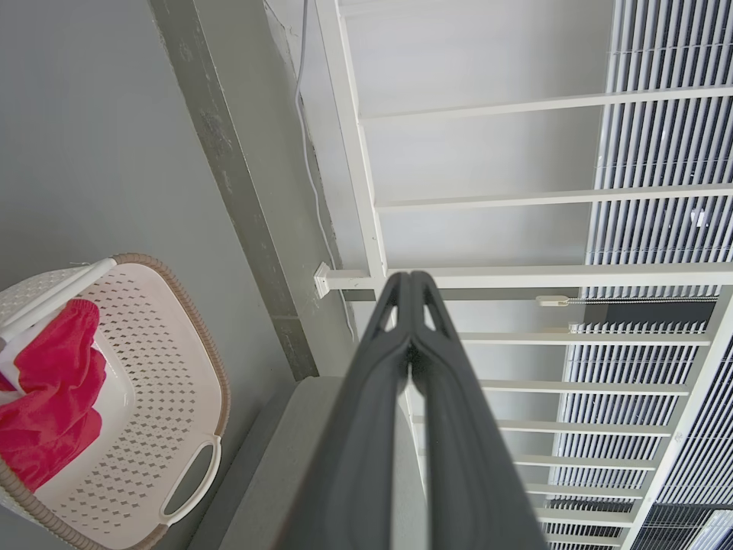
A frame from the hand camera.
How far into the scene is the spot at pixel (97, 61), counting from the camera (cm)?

50.5 cm

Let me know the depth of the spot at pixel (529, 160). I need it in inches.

37.7 in

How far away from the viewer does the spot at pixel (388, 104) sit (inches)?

37.4 in

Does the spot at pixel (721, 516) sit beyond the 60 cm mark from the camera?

yep

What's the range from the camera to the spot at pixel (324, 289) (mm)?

1013 mm

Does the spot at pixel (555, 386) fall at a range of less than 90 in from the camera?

yep

